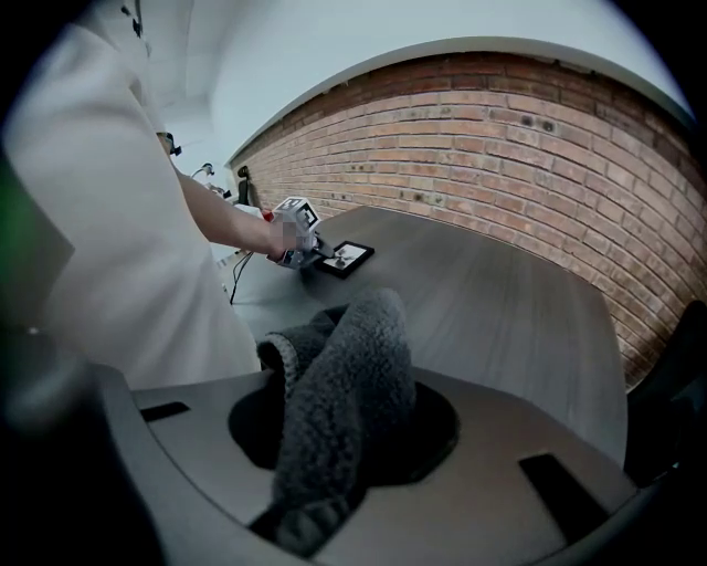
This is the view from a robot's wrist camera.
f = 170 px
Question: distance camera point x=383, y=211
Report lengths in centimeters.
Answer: 83.2

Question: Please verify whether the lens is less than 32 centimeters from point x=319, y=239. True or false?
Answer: false

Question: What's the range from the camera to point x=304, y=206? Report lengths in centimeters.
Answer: 36.2

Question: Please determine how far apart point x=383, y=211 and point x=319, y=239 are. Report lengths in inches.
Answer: 21.0

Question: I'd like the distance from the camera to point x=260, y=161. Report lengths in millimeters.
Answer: 1628

